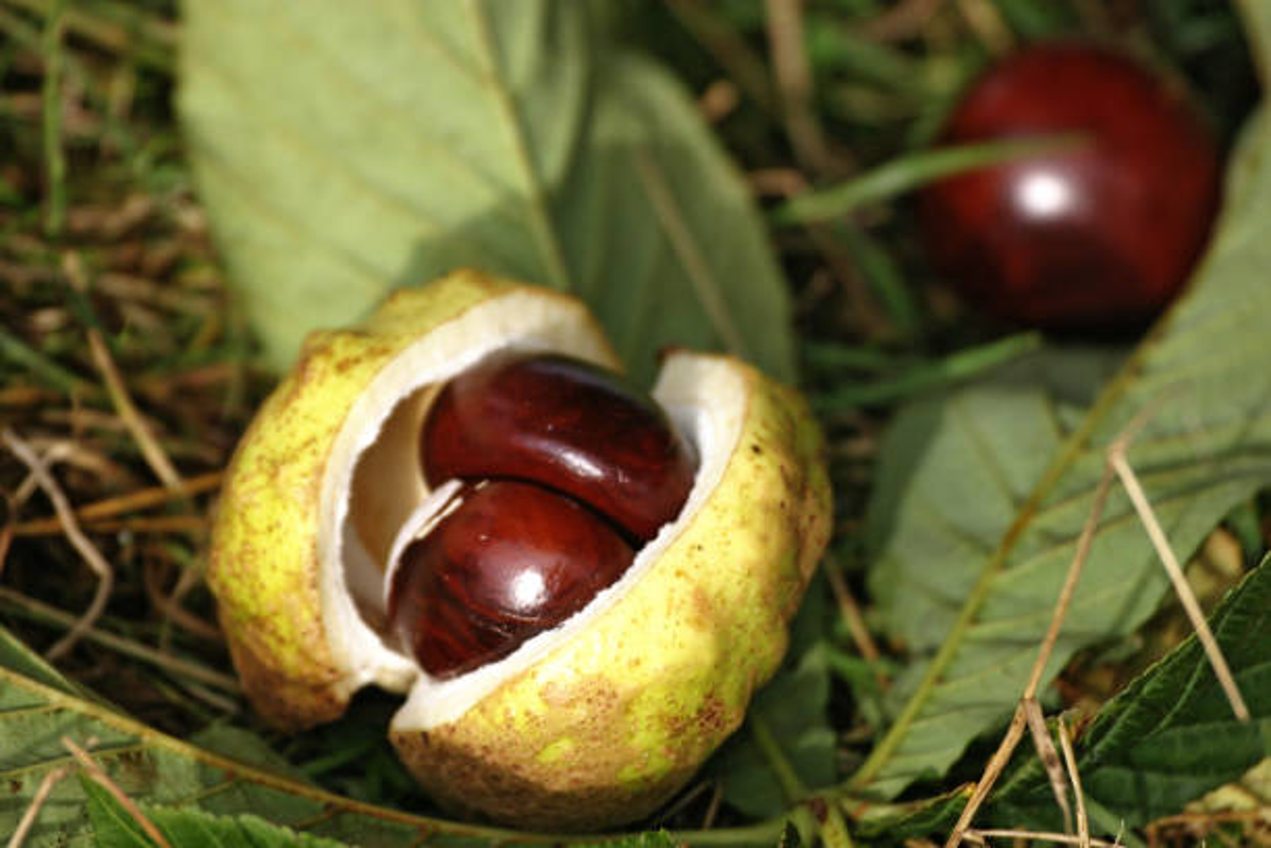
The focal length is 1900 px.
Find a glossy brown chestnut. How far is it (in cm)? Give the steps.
Pixel: (1074, 198)
Opposite edges: (989, 312), (1157, 80)
Span in pixels = sqrt((1157 - 989)^2 + (312 - 80)^2) = 286 px
True span: about 3.7 cm
Depth = focal length * true span / span in pixels = 1900 * 3.7 / 286 = 24.6 cm
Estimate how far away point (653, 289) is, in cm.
22.7
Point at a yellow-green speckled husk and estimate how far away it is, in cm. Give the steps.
Pixel: (651, 653)
Opposite edges: (501, 815), (821, 437)
Span in pixels = sqrt((821 - 501)^2 + (815 - 437)^2) = 495 px
True span: about 4.5 cm
Depth = focal length * true span / span in pixels = 1900 * 4.5 / 495 = 17.3 cm
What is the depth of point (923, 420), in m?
0.227
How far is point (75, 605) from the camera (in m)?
0.205
